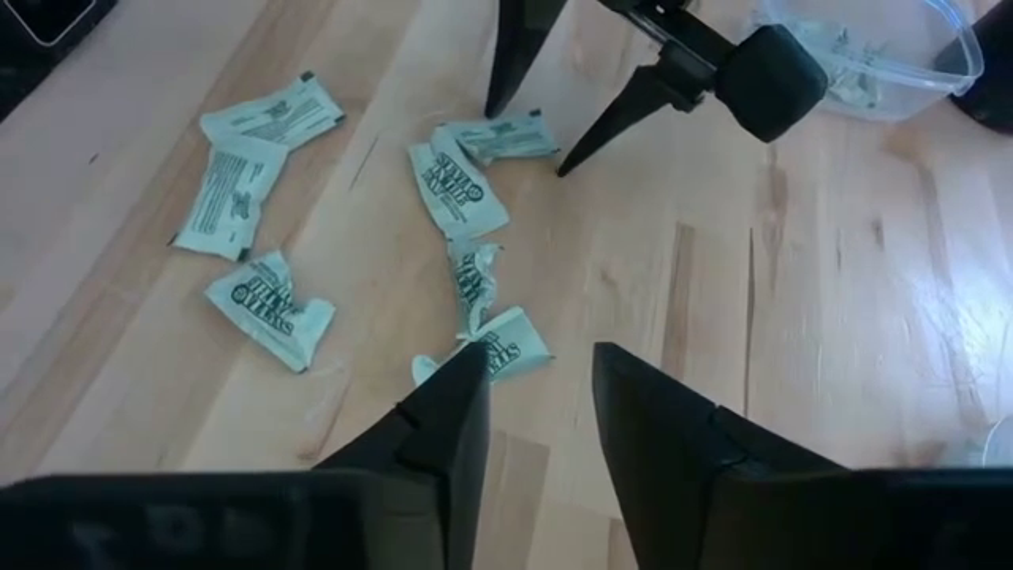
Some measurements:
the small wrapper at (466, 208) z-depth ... 25 cm
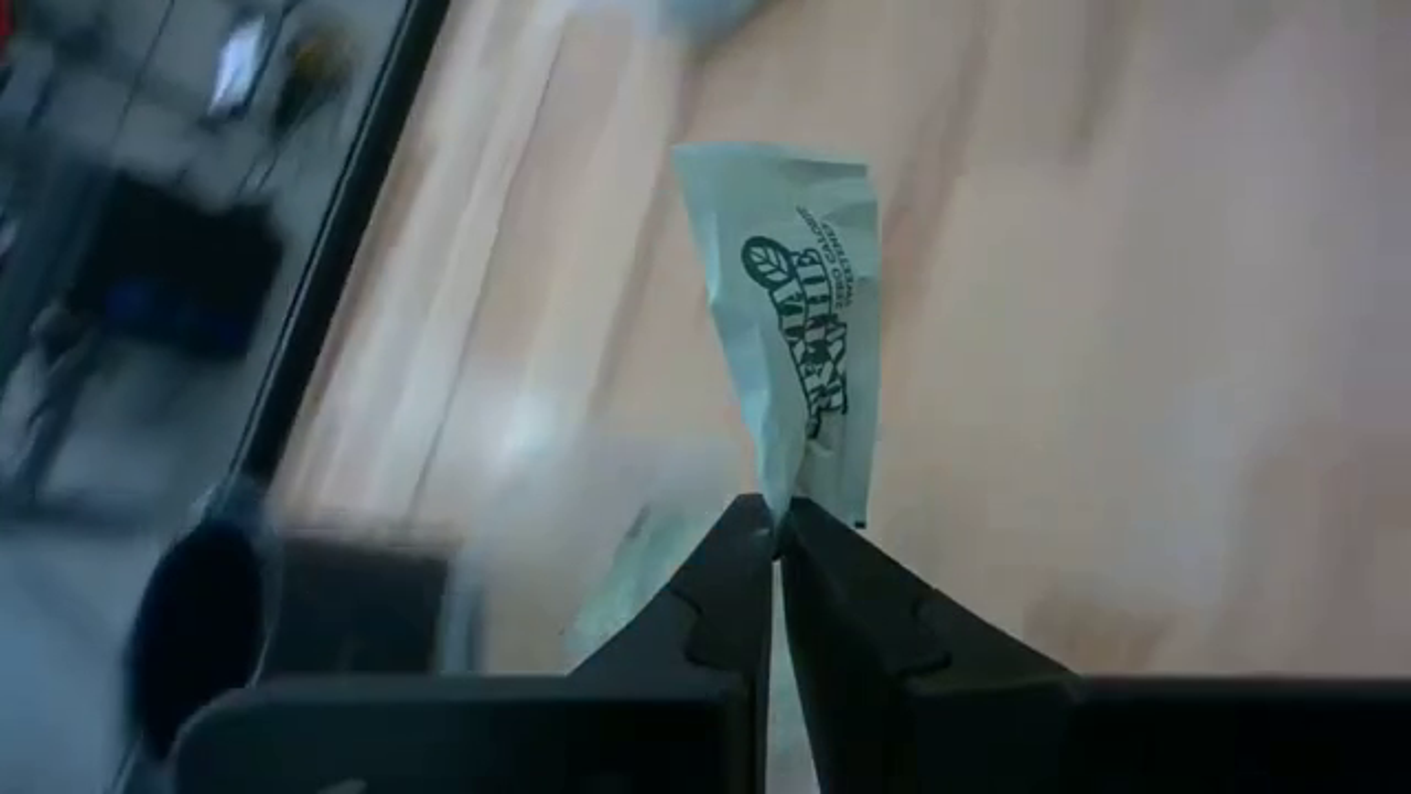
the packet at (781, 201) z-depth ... 11 cm
